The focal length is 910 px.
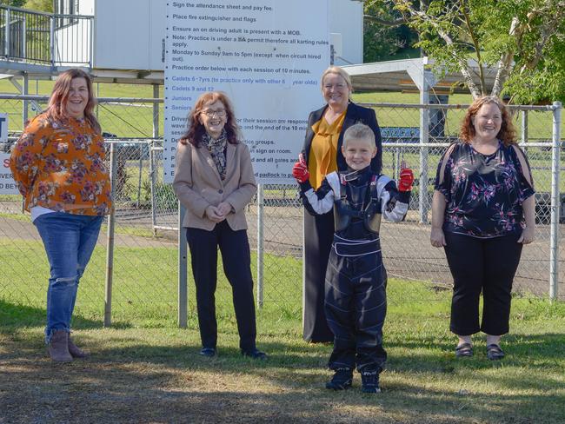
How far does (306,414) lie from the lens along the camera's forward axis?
487 cm

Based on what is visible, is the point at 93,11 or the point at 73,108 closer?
the point at 73,108

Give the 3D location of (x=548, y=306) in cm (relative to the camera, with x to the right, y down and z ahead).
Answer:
(253, 90, 864)

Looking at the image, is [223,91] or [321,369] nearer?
[321,369]

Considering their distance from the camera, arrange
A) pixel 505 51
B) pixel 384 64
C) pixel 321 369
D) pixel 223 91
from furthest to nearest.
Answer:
pixel 384 64, pixel 505 51, pixel 223 91, pixel 321 369

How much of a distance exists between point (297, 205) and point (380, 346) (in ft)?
32.6

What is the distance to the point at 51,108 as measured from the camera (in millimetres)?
6129

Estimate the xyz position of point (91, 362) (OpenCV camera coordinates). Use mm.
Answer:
(-1296, 1024, 6180)

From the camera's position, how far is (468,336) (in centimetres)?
658

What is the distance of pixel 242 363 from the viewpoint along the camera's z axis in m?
6.16

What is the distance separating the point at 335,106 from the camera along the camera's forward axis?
6520 mm

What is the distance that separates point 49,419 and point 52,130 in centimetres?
211

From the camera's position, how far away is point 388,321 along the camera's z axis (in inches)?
317

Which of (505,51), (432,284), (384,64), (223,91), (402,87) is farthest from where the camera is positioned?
(402,87)

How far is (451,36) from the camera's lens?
49.0 ft

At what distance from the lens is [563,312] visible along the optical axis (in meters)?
8.41

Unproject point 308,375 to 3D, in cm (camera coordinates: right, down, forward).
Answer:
(17, 106, 588)

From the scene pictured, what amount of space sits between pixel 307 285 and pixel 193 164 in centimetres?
132

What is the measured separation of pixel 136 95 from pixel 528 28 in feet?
156

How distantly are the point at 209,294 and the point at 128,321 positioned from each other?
1.71 m

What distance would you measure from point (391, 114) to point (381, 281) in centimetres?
4264

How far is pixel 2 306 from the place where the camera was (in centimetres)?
828
